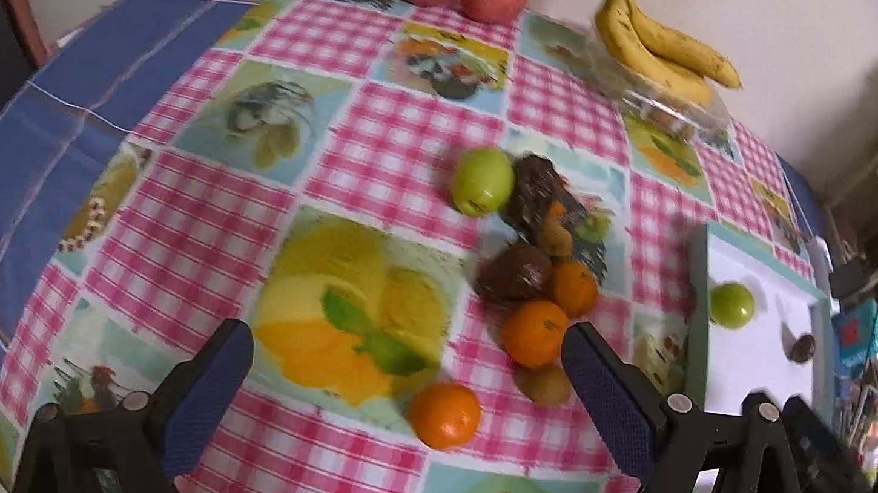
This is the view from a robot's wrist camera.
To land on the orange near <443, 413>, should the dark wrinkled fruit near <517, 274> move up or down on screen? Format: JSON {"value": "down"}
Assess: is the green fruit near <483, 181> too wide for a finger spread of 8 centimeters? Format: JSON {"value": false}
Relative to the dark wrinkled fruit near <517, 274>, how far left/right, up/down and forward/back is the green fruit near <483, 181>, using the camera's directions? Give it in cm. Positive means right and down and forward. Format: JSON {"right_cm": -2, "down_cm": -5, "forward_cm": 2}
